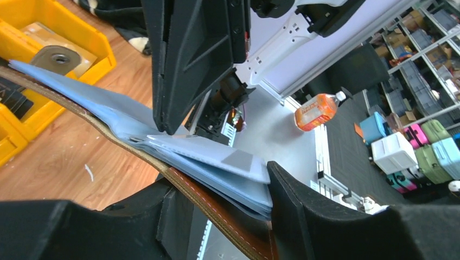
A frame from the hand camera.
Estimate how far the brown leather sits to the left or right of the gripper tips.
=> 0.7 centimetres to the right
